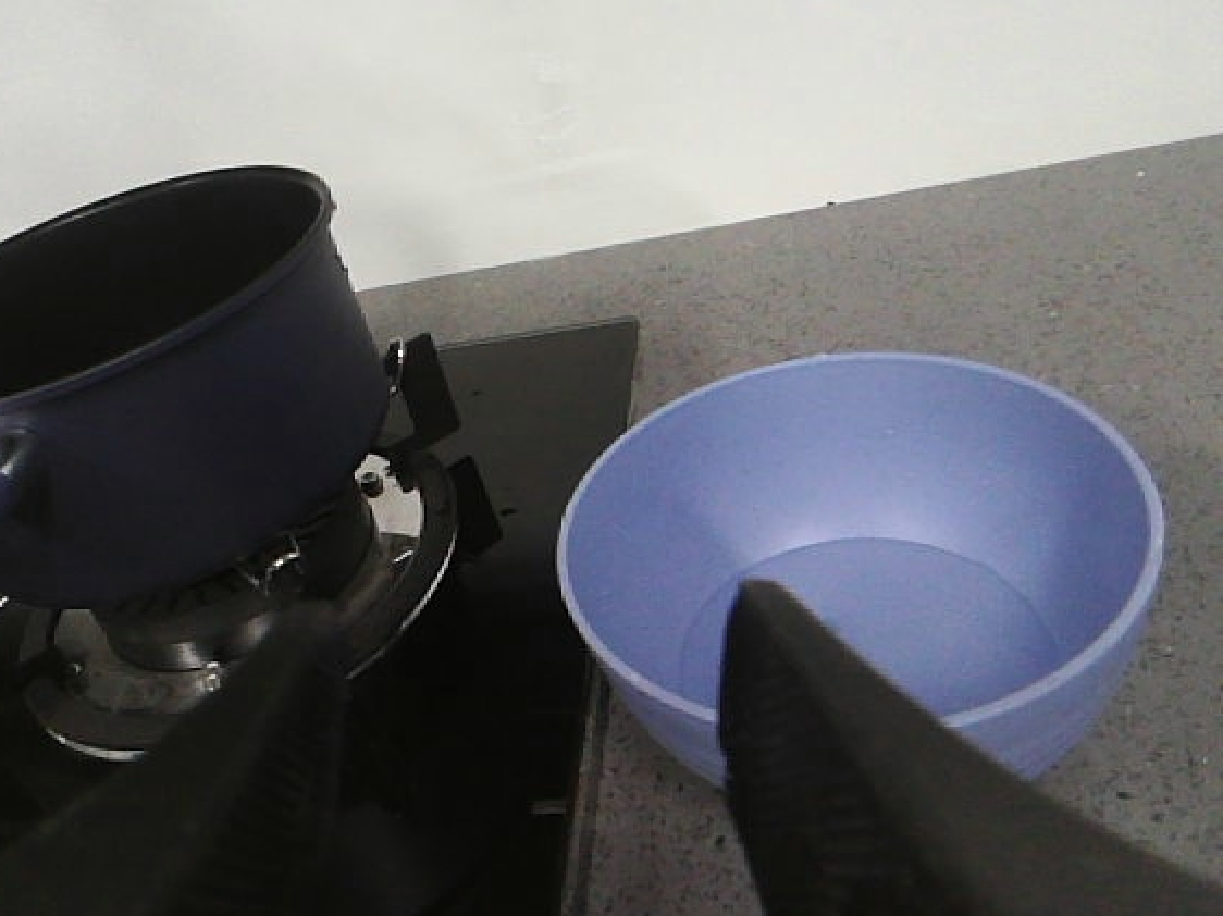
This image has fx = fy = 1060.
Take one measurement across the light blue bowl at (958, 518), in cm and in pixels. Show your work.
True span ≈ 14.1 cm
Edges: (560, 572), (1161, 560)
Apparent span = √((1161 - 560)² + (572 - 560)²) = 601 px
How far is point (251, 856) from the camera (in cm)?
8.2
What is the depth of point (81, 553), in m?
0.326
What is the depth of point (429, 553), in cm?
40.9
